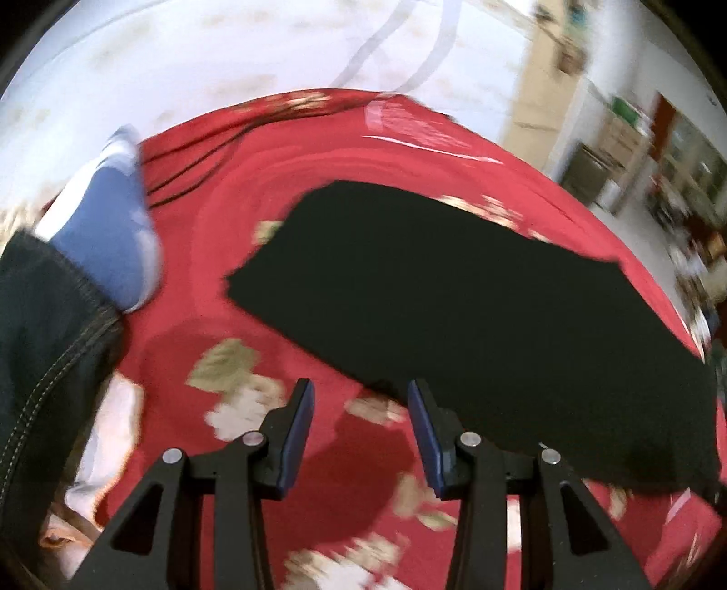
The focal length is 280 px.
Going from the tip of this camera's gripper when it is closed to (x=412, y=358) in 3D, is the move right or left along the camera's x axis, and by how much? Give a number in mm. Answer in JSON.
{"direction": "right", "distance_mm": 30}

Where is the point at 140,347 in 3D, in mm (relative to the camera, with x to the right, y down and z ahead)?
(-145, 24, 143)

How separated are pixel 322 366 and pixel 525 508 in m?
0.121

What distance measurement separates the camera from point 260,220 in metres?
0.209

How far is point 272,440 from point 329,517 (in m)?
0.067

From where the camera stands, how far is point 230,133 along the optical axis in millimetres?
273

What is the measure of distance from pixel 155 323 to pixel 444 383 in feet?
0.620

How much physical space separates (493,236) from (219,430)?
0.243 m

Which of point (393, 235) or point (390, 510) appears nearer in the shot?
point (390, 510)

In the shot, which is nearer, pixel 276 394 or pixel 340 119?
pixel 276 394

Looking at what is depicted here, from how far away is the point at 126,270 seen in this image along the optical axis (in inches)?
5.61

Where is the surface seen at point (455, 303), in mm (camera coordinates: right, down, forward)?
(62, -5, 173)

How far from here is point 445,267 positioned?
18.7 centimetres

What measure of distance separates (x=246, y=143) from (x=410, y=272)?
261 millimetres

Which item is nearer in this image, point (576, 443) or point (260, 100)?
point (576, 443)

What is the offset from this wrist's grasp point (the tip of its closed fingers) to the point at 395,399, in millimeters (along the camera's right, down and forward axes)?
(20, 12, 12)

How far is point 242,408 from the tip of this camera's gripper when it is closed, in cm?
6.4

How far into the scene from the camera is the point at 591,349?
158 millimetres

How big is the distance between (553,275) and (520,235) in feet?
0.163

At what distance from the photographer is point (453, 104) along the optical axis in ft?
1.606

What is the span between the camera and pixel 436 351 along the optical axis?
0.155 m

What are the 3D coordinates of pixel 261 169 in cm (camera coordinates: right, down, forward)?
(-9.9, -14.6, 24.8)

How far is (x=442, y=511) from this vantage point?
0.362 ft

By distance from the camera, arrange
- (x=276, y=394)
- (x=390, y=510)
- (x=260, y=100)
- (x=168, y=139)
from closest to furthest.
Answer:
(x=390, y=510) → (x=276, y=394) → (x=168, y=139) → (x=260, y=100)

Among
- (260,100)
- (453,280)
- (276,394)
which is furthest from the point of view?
(260,100)

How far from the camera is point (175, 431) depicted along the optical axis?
120 millimetres

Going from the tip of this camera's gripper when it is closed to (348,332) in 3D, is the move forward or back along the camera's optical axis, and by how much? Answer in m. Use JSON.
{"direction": "forward", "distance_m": 0.029}
